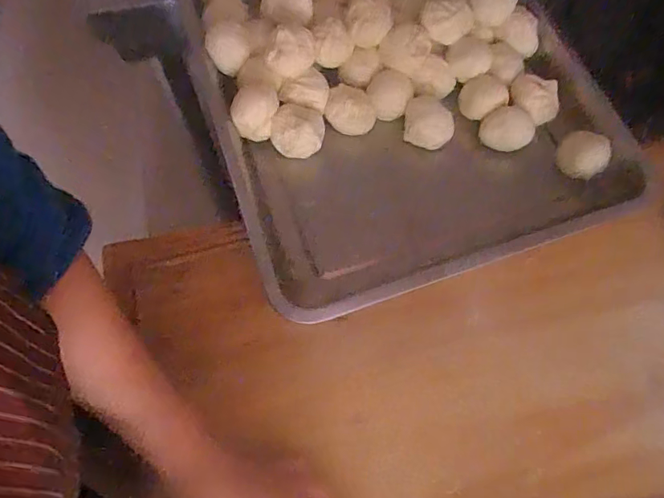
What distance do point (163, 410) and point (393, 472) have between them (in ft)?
0.65

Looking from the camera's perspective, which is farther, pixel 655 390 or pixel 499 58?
pixel 499 58

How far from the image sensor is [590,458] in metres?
0.42

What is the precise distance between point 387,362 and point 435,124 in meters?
0.26

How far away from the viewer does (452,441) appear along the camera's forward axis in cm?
43.2

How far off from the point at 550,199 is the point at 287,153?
0.914 ft

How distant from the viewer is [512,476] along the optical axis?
41.5cm

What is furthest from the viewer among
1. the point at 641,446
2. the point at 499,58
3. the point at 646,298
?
the point at 499,58

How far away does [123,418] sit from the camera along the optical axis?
0.35 meters

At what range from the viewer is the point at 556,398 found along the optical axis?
44.4cm

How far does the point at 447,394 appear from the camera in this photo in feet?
1.48

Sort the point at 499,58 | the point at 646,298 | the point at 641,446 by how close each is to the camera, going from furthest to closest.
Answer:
1. the point at 499,58
2. the point at 646,298
3. the point at 641,446

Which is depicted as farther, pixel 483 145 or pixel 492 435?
pixel 483 145

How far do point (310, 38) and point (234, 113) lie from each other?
106 millimetres

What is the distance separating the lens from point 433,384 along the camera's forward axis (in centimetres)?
45.6

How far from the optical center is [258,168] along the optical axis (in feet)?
1.74

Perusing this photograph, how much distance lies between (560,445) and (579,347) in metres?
0.10

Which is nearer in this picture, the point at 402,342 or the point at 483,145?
the point at 402,342

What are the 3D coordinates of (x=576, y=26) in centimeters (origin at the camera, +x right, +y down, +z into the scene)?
(27.6, -25.0, 55.0)

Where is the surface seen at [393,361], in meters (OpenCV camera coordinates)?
(0.058, 0.105, 0.465)

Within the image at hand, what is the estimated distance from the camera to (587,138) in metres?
0.51

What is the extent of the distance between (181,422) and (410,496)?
7.74 inches

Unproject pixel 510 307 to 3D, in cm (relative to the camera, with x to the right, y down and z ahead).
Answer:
(17.4, 5.7, 48.0)
